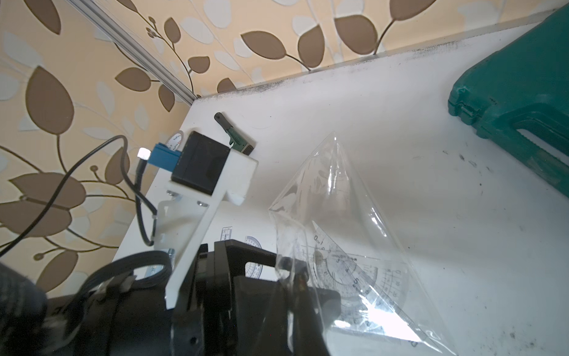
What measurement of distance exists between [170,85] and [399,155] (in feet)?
2.521

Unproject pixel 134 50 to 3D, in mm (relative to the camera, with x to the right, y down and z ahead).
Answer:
(-463, -368, 631)

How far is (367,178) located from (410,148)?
7.6 cm

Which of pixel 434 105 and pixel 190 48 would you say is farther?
pixel 190 48

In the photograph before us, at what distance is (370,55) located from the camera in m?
0.434

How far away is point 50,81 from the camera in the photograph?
522 millimetres

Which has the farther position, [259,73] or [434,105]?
[259,73]

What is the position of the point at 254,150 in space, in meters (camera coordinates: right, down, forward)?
(-0.070, -0.062, 0.487)

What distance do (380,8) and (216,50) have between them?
1.358 ft

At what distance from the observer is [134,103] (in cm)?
66.8

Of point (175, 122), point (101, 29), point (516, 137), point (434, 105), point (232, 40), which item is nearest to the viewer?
point (516, 137)

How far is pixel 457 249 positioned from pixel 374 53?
15.28 inches

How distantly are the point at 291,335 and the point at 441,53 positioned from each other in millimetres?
463

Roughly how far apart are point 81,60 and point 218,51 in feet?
1.221

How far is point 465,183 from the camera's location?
26.1cm

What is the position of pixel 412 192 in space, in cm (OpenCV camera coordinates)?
(18.0, 1.9, 28.7)

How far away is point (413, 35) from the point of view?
392 mm

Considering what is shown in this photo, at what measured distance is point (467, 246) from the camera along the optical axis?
0.238 metres

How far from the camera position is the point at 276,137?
46.8 centimetres

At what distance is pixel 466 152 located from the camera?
273 millimetres

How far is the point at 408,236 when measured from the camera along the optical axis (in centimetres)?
27.0

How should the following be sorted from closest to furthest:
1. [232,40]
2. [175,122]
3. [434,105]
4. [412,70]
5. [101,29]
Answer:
[434,105], [412,70], [232,40], [101,29], [175,122]

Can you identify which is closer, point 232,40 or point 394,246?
point 394,246
